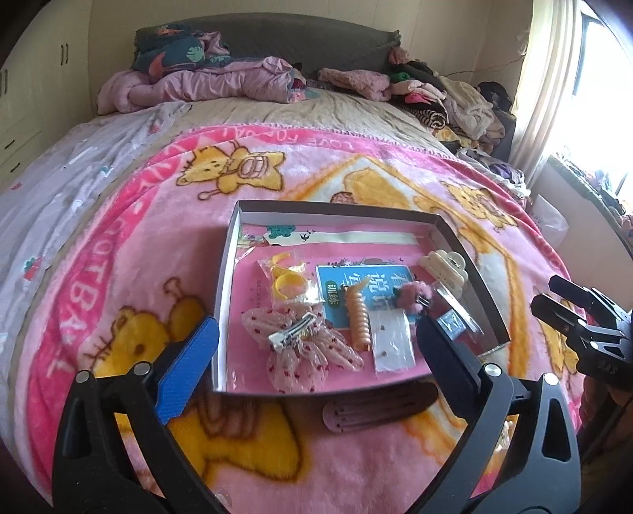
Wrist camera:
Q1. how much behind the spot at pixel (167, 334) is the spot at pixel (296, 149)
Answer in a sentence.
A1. In this image, the spot at pixel (296, 149) is behind the spot at pixel (167, 334) by roughly 32.6 centimeters.

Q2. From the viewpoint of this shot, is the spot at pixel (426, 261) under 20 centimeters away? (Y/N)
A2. N

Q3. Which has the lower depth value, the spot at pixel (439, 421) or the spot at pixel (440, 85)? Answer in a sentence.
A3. Of the spot at pixel (439, 421) and the spot at pixel (440, 85), the lower depth value goes to the spot at pixel (439, 421).

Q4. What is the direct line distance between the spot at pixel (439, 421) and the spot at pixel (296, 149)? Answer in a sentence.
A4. From the spot at pixel (439, 421) to the spot at pixel (296, 149) it is 55.2 centimeters.

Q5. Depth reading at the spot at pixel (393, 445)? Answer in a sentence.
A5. Seen from the camera, the spot at pixel (393, 445) lies at a depth of 15.5 centimeters.

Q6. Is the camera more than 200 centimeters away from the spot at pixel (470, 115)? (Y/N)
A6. N

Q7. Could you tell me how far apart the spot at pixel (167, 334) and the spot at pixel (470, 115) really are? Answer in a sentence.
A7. The spot at pixel (167, 334) and the spot at pixel (470, 115) sit about 188.1 centimeters from each other.

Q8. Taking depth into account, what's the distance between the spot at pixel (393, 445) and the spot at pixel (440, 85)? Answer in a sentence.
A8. The direct distance between the spot at pixel (393, 445) and the spot at pixel (440, 85) works out to 200.1 centimeters.

